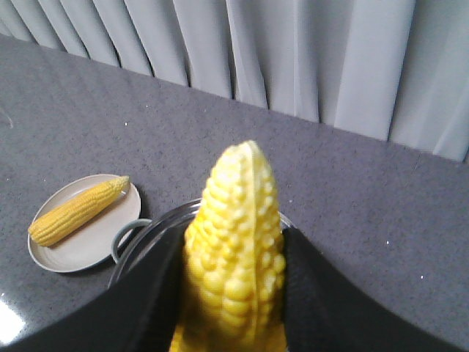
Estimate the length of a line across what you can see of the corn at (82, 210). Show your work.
Physical span ≈ 4.5 cm
Edges: (74, 198), (88, 220)
Apparent span = √((88 − 74)² + (220 − 198)²) = 26 px
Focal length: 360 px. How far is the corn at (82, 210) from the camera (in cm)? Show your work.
Depth = focal length × physical span ÷ apparent span = 360 × 4.5 ÷ 26 = 62.3 cm
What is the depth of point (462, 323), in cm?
44.3
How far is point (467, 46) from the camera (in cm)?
49.0
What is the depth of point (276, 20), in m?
0.63
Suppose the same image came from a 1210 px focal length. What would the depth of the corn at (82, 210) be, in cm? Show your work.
Depth = focal length × physical span ÷ apparent span = 1210 × 4.5 ÷ 26 = 209.4 cm
